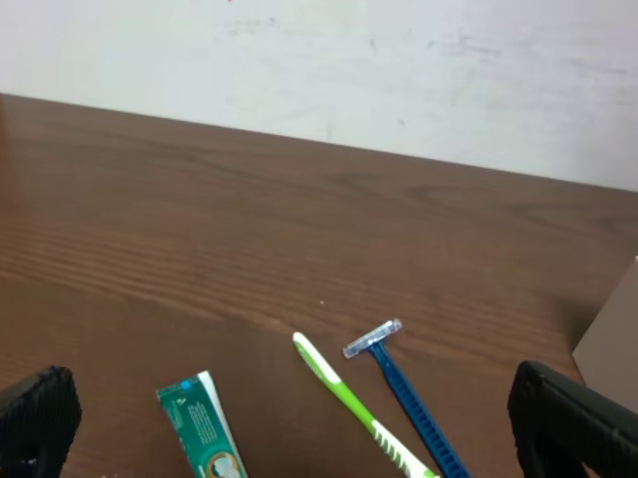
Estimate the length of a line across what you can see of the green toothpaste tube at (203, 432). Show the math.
Physical size ≈ 2.6 cm
Endpoints: (181, 442), (226, 423)
Size in the image = √((226 - 181)² + (442 - 423)²) = 49 px
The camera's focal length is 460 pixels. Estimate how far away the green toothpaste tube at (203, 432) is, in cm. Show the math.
Distance = focal length · physical size / size in the image = 460 · 2.6 / 49 = 24.4 cm
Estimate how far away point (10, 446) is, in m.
0.078
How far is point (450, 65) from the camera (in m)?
0.532
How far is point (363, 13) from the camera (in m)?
0.520
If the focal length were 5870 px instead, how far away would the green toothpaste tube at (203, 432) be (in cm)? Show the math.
Distance = focal length · physical size / size in the image = 5870 · 2.6 / 49 = 311.5 cm
